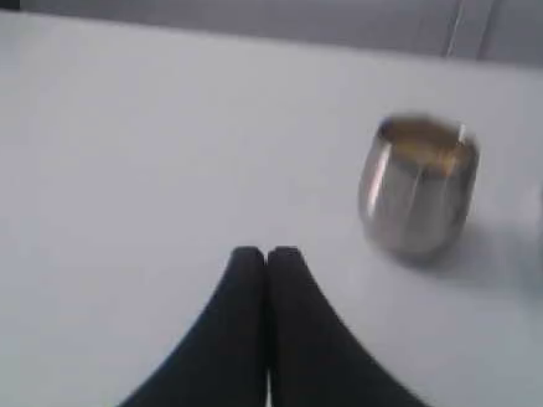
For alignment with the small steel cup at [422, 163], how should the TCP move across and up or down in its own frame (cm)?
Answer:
right by 10.5 / down by 8.7
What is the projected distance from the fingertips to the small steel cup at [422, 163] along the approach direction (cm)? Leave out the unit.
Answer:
26.0
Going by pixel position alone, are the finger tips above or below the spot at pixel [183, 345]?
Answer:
above
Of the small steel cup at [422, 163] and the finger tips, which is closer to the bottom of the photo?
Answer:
the finger tips
